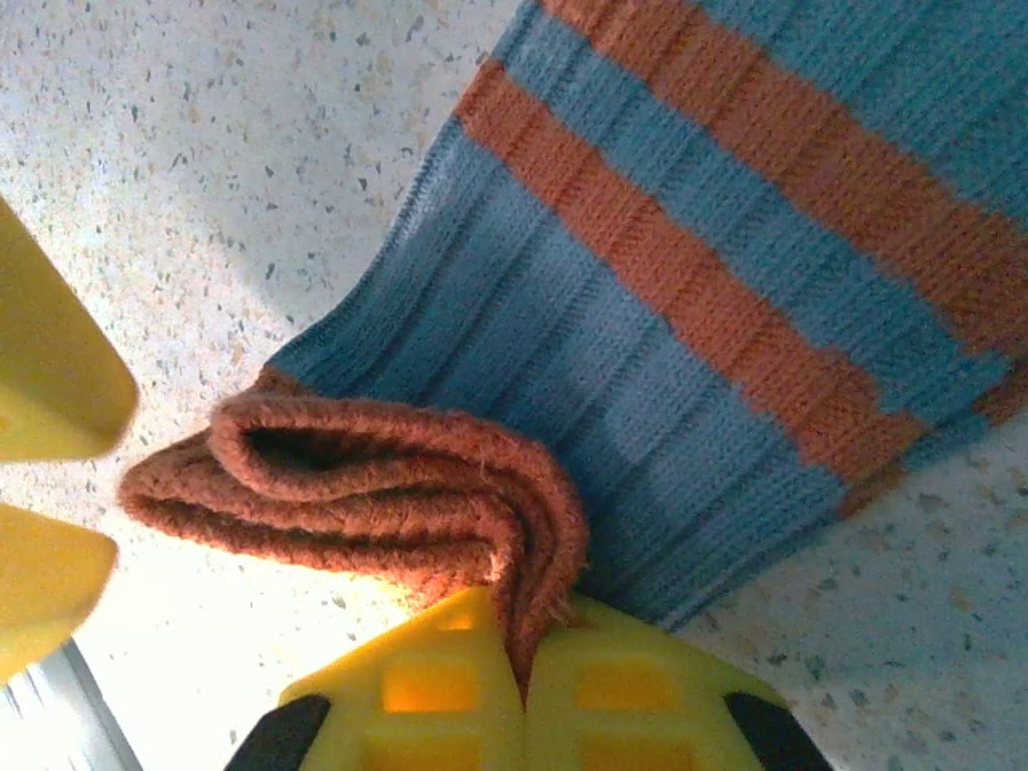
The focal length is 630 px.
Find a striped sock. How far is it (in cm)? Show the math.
Position in the image: (691, 307)
Edge pixels: (482, 65), (991, 425)
Apparent size = sqrt((991 - 482)^2 + (425 - 65)^2) = 623 px
Actual size ≈ 8.1 cm
Distance from the camera = focal length * actual size / apparent size = 630 * 8.1 / 623 = 8.2 cm
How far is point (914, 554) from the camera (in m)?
0.08
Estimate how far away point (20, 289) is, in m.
0.07
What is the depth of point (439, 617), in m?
0.08
